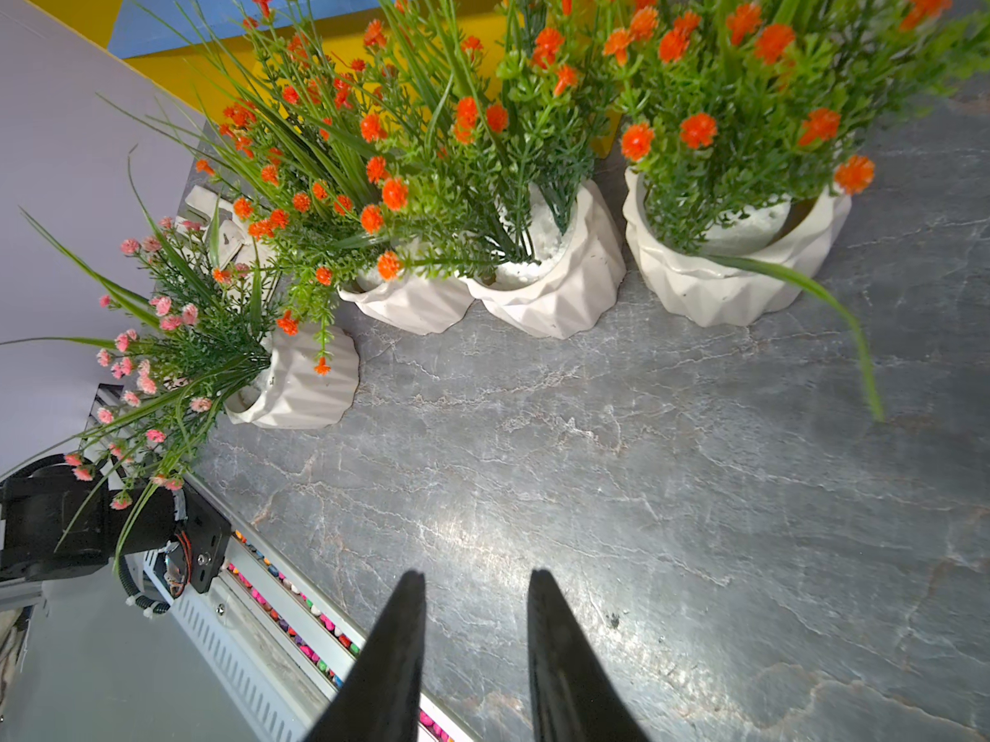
**Please say if the orange-blossomed plant located at column 755, row 88 is on the left or right of the tool.**
right

**Which way, up or down in the wrist camera picture, should the jaws move so they point straight at the orange-blossomed plant located at column 755, row 88?**
up

**Tell me the along-axis distance from the gripper's tips to the orange-blossomed plant located at column 755, row 88. (in centimetres)**
7.5 cm

**How far above or below the gripper's pointing line is the white pot located at column 561, row 305 in the wrist camera image, in centimetres?**
up by 1.3 cm

**Operator check: the white pot located at column 561, row 305 left or right of TCP?**
right

